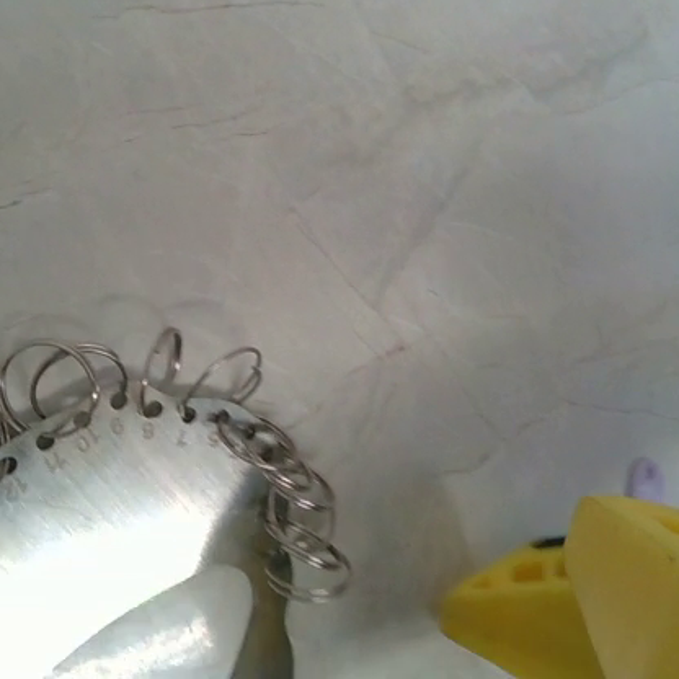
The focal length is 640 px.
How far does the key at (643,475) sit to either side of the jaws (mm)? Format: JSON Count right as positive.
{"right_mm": 165}
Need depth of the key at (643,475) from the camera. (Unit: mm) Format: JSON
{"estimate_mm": 264}
